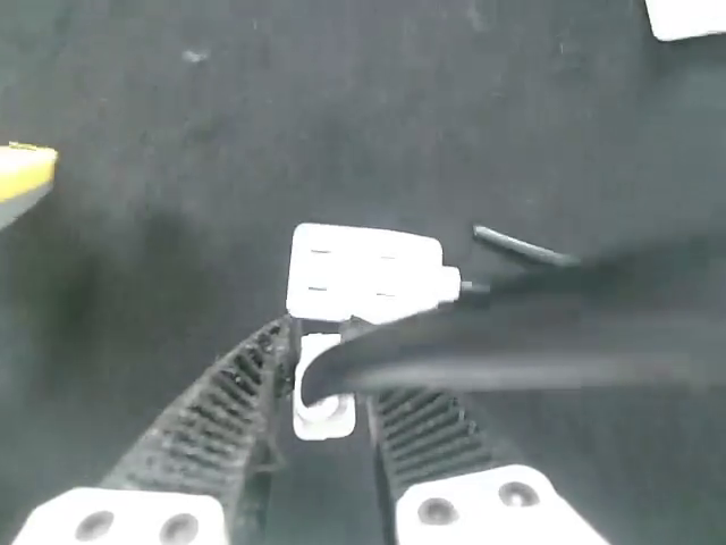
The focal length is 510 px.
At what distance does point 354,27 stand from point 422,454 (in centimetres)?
16.8

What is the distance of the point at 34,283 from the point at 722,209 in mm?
256

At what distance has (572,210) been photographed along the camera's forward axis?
0.195 meters

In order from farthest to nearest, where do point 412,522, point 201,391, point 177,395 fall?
1. point 177,395
2. point 201,391
3. point 412,522

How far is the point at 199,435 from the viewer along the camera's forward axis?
9.0cm

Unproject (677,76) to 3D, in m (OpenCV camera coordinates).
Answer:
(0.126, -0.074, 0.202)

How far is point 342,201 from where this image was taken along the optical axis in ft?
0.632

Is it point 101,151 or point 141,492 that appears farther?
point 101,151

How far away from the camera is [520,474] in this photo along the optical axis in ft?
0.263

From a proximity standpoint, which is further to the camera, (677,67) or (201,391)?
(677,67)

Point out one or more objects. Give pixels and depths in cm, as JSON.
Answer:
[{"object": "white outlet socket block", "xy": [363, 274], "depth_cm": 17.4}, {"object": "small white plug", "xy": [320, 419], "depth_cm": 11.8}]

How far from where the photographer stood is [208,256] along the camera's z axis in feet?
0.620

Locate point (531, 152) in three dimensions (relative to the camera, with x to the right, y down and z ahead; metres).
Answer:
(0.067, -0.043, 0.197)

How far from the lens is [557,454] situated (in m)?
0.185

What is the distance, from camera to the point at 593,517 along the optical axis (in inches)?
7.18

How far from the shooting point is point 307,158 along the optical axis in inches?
7.64

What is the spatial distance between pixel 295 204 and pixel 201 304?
50 millimetres

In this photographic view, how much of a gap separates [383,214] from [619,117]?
3.90 inches
